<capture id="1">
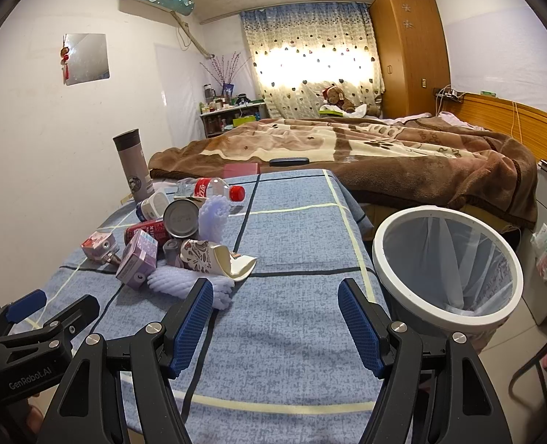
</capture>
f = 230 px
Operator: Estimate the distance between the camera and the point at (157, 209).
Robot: About 40.7 cm.
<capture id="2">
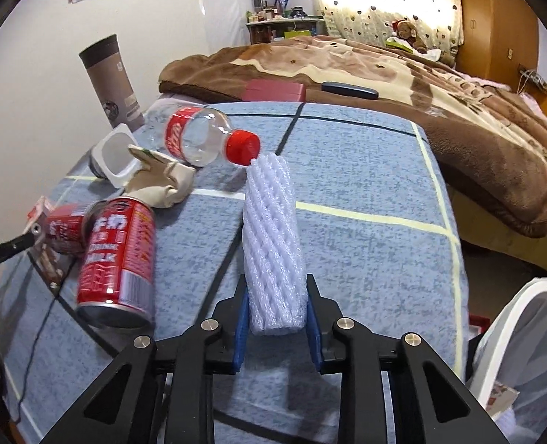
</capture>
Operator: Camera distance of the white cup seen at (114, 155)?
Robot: Approximately 20.9 cm.
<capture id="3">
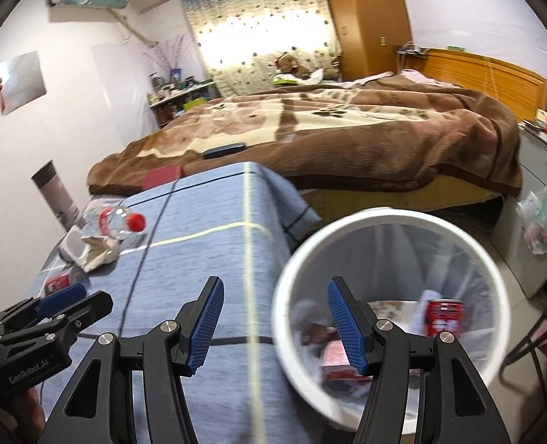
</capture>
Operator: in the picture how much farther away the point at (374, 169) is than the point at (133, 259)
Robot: My estimate is 25.0 cm.
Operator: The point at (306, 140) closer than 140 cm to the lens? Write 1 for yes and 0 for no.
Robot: 1
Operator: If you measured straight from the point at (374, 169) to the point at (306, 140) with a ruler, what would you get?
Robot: Estimated: 19.7 cm.
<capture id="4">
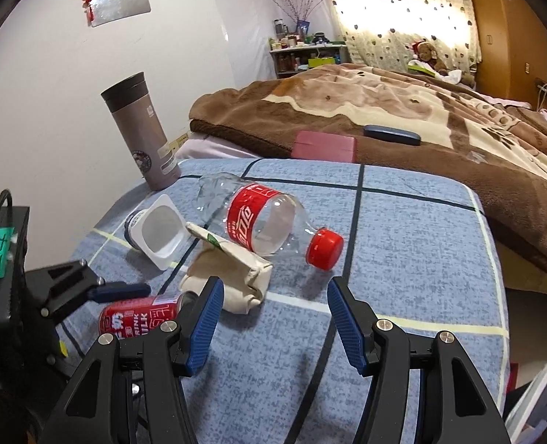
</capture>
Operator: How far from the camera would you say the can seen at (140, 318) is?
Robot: It's roughly 13.6 cm from the lens.
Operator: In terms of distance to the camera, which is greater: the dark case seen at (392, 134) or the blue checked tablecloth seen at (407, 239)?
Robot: The dark case is further away.
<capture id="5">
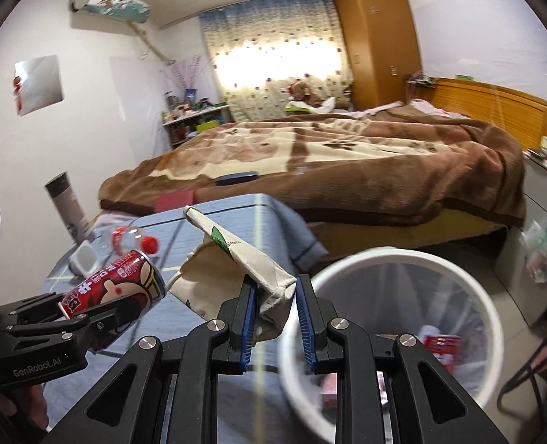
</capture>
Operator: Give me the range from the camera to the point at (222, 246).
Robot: Maybe 11.4 cm.
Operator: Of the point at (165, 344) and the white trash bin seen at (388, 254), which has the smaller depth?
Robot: Going with the point at (165, 344).
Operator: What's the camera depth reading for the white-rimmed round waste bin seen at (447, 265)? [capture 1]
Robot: It's 31.8 cm away.
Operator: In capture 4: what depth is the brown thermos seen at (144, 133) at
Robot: Roughly 28.2 cm from the viewpoint.
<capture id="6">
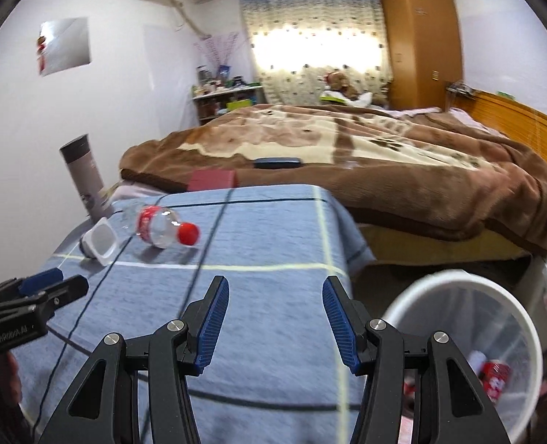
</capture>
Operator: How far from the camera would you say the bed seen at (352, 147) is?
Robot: Looks like 73.8 cm.
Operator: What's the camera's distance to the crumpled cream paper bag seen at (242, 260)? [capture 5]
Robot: I'd estimate 10.8 cm.
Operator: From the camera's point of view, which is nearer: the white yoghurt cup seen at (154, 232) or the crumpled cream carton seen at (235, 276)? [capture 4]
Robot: The crumpled cream carton is closer to the camera.
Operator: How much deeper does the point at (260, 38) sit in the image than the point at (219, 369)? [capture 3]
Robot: Looks like 171.9 cm.
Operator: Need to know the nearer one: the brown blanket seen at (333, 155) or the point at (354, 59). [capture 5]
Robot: The brown blanket seen at (333, 155) is closest.
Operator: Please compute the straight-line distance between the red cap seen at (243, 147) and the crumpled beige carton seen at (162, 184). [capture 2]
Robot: Best guess: 7.6 cm.
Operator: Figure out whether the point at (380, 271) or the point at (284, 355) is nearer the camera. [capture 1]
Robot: Going with the point at (284, 355).
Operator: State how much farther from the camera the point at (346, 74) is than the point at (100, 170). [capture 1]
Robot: The gap is 108.5 cm.
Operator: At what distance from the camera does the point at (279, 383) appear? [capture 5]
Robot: 16.2 cm.
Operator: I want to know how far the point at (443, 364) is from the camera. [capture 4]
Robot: It's about 4.7 cm away.
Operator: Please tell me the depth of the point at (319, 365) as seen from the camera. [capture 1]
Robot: Roughly 15.3 cm from the viewpoint.
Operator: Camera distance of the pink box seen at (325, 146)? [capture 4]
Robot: Depth: 34.1 cm.
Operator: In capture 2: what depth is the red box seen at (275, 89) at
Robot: The red box seen at (275, 89) sits about 34.6 cm away.
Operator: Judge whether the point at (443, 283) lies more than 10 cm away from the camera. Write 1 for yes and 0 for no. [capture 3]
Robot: 1
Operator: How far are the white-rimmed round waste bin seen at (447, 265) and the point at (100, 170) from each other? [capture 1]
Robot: Roughly 161.2 cm.
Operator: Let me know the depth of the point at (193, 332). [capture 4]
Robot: Roughly 7.2 cm.
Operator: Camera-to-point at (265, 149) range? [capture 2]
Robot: Looks like 22.6 cm.
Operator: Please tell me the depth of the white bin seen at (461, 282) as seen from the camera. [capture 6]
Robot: 19.3 cm.
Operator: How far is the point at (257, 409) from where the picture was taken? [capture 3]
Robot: It's about 12.2 cm away.
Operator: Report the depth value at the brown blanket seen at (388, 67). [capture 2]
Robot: Depth: 60.2 cm.
